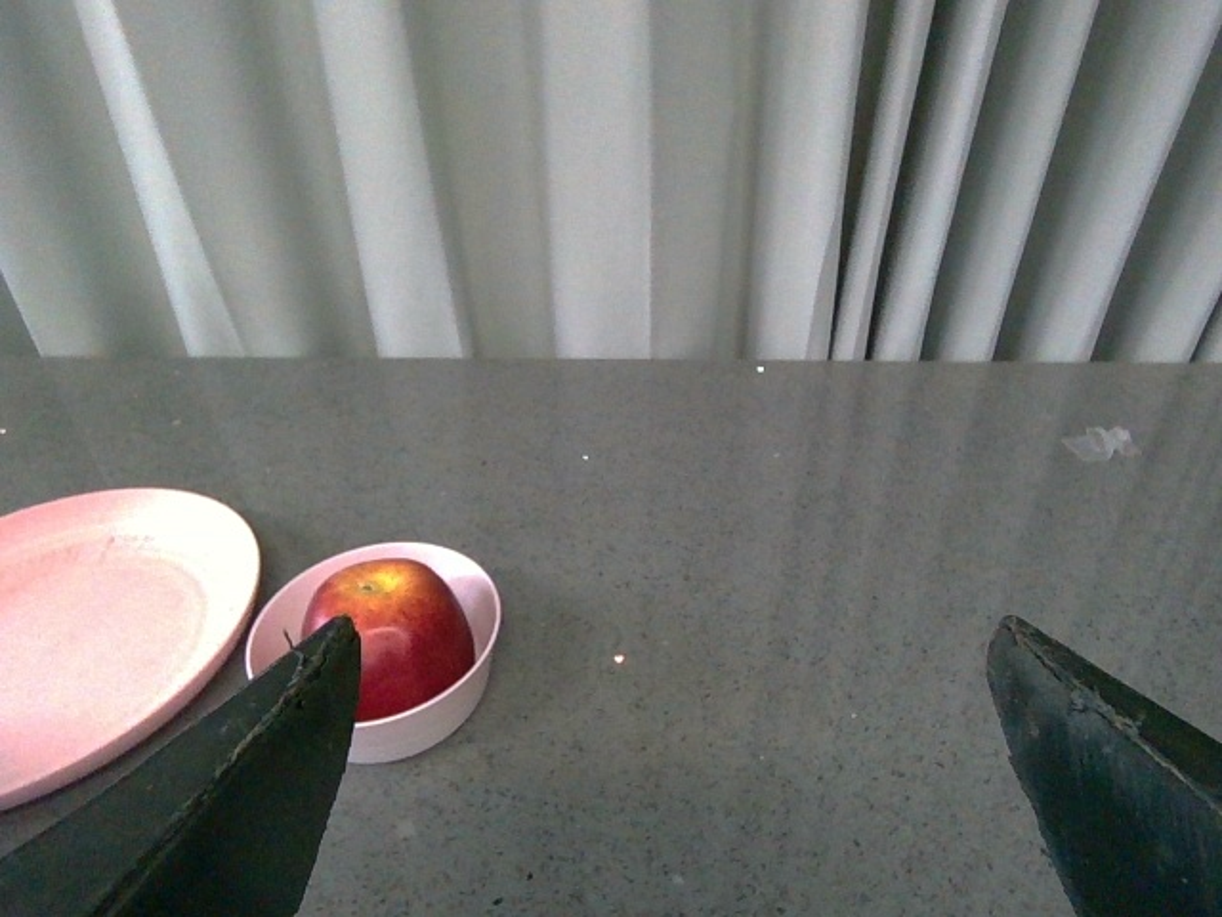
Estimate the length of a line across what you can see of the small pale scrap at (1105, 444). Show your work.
Actual size ≈ 5.6 cm
Edges: (1064, 444), (1135, 444)
Apparent size = 1135 - 1064 = 71 px
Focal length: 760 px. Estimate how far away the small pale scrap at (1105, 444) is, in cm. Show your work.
Depth = focal length · actual size / apparent size = 760 · 5.6 / 71 = 59.9 cm
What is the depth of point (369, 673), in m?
0.33
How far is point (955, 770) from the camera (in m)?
0.35
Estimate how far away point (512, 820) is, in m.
0.33
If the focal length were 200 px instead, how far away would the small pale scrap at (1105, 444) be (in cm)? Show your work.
Depth = focal length · actual size / apparent size = 200 · 5.6 / 71 = 15.8 cm
